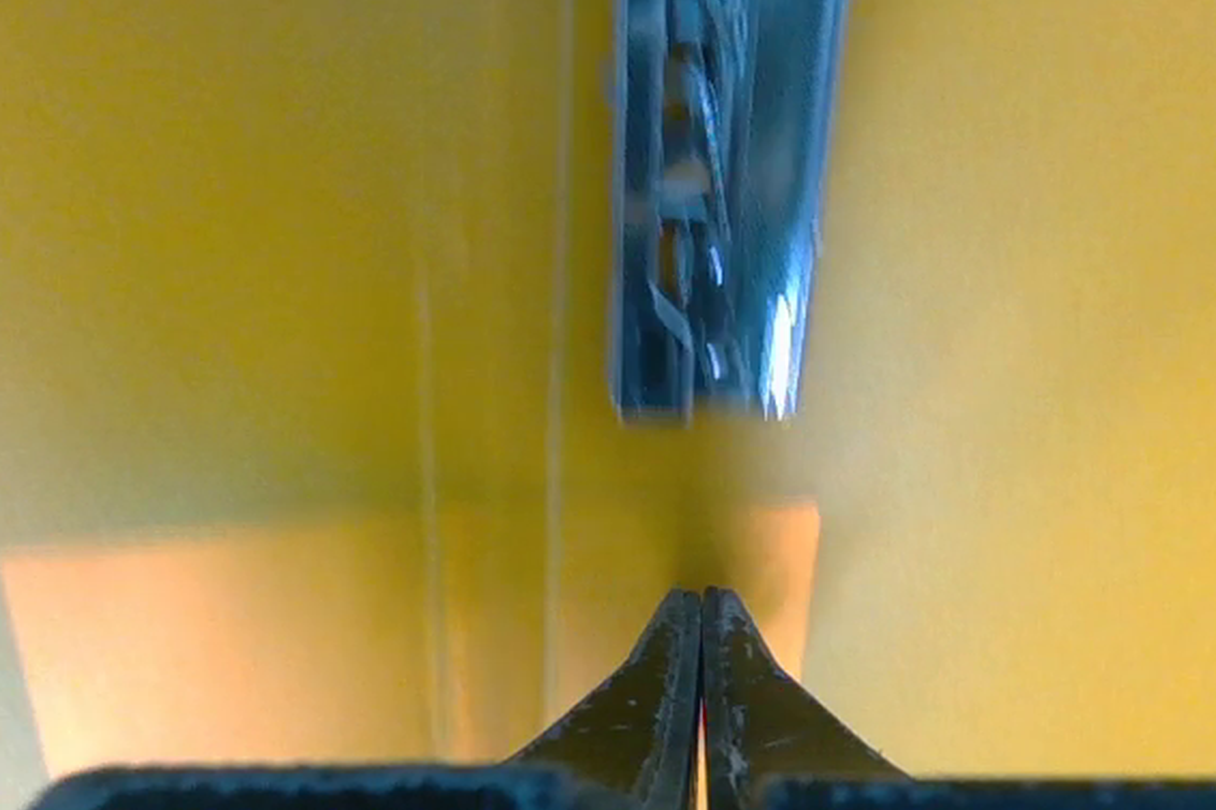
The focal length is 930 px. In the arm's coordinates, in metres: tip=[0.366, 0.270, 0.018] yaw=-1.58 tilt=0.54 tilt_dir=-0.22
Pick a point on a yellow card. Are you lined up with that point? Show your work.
Yellow card: at (1184, 413)
Going straight down, the gripper lands at: (702, 608)
Error right in the image ≈ 0.077 m
Error up in the image ≈ 0.031 m
Image right, in the arm's axes = (cos(yaw), sin(yaw)) = (cos(-1.58), sin(-1.58)) = (-0.009, -1.000)
Image up, in the arm's axes = (-sin(yaw), cos(yaw)) = (1.000, -0.009)
Move = error right · image right + error up · image up = 0.077 · (-0.009, -1.000) + 0.031 · (1.000, -0.009) = (0.030, -0.077) m
New position = tip + move = (0.366, 0.270) + (0.030, -0.077) = (0.396, 0.193) m
Length of the move = √(0.030² + (-0.077)²) = 0.083 m
Lined up (within 0.02 m)? 0.083 ≥ 0.02, so no
